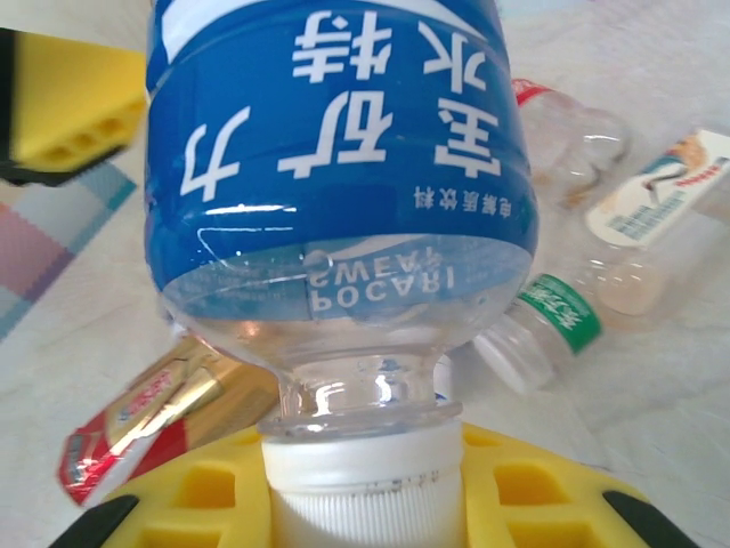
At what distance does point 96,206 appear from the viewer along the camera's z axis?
67.8 centimetres

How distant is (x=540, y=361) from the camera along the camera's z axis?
199mm

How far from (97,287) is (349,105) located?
0.54 metres

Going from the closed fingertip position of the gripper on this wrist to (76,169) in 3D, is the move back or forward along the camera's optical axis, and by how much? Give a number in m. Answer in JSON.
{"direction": "forward", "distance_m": 0.095}

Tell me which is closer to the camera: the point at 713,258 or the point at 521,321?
the point at 521,321

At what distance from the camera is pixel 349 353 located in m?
0.06

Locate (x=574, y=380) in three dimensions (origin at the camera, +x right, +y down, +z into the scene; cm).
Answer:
(11.0, 5.4, 22.7)

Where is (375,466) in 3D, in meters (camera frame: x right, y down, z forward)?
(0.002, 0.024, 0.056)

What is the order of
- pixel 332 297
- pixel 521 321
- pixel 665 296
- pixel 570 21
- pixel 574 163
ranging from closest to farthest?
1. pixel 332 297
2. pixel 521 321
3. pixel 665 296
4. pixel 574 163
5. pixel 570 21

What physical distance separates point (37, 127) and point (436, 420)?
0.621ft

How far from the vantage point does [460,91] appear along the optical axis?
2.40 inches

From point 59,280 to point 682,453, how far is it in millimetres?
640

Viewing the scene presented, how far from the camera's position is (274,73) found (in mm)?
55

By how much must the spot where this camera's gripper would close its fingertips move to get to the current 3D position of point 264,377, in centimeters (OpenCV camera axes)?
(-5.8, 2.5, 17.2)

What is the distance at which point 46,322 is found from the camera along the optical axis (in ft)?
1.67

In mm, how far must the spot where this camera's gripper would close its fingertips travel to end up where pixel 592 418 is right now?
167

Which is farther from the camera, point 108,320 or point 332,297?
point 108,320

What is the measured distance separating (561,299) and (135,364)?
0.35 metres

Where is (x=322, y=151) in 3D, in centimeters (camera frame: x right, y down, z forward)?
(-0.4, -1.5, 5.3)

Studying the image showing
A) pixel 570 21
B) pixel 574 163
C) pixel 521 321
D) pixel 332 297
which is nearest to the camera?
pixel 332 297

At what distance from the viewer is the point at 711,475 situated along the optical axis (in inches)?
7.19

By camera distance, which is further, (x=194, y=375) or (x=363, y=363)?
(x=194, y=375)

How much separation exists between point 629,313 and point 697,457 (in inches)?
2.87

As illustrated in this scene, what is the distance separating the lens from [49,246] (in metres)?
0.63

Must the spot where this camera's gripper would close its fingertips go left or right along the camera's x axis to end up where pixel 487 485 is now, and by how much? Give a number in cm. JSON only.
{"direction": "right", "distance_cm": 1.7}

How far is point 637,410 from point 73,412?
42.4 centimetres

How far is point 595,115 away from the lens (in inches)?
10.03
